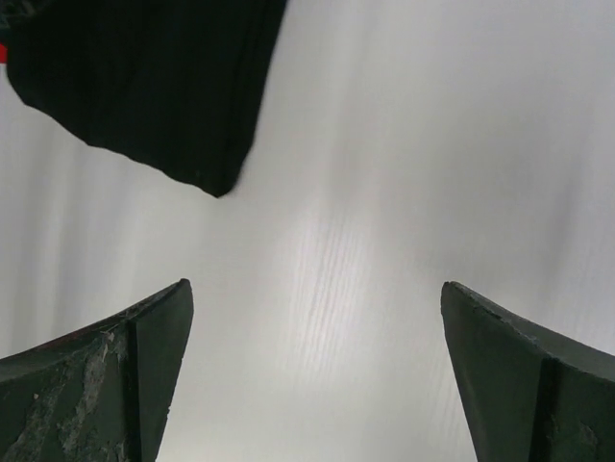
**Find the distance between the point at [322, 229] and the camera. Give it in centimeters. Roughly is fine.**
Along the camera's viewing axis, the point at [322, 229] is 31cm out.

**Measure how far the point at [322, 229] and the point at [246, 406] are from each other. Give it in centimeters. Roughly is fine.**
The point at [322, 229] and the point at [246, 406] sit about 16cm from each other.

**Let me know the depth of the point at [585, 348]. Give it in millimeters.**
In this image, the depth of the point at [585, 348] is roughly 87mm.

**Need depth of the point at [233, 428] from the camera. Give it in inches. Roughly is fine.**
From the lens, the point at [233, 428] is about 14in away.

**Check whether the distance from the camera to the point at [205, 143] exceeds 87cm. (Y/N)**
N

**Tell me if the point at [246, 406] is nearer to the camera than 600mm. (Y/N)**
Y

